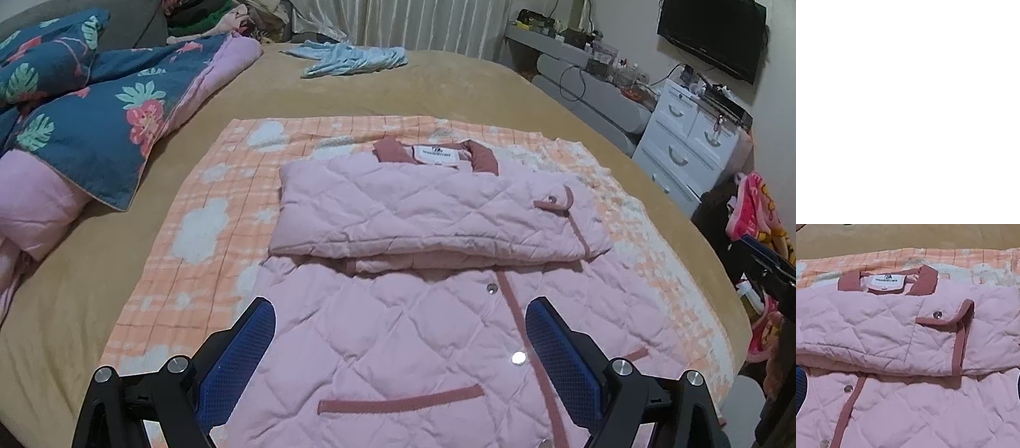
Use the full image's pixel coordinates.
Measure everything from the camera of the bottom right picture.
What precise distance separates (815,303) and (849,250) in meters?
0.448

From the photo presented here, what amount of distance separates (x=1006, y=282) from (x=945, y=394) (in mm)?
347

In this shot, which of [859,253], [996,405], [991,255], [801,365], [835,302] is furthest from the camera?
[859,253]

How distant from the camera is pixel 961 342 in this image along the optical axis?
0.387 meters

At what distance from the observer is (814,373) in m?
0.416

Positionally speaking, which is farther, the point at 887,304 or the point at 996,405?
the point at 887,304

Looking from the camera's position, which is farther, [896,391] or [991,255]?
[991,255]

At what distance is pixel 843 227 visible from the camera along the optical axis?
3.621 ft

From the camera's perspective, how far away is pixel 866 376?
0.400 meters

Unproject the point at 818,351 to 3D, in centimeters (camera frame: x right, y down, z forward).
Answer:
(-13.8, 2.7, 39.1)

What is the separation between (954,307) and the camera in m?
0.411

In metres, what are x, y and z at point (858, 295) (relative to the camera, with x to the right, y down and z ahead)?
(-0.093, -0.075, 0.482)

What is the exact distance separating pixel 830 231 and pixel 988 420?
107.8cm

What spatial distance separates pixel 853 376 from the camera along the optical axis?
400mm

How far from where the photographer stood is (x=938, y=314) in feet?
1.342

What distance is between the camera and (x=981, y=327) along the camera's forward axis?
411 mm

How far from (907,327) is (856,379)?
114mm
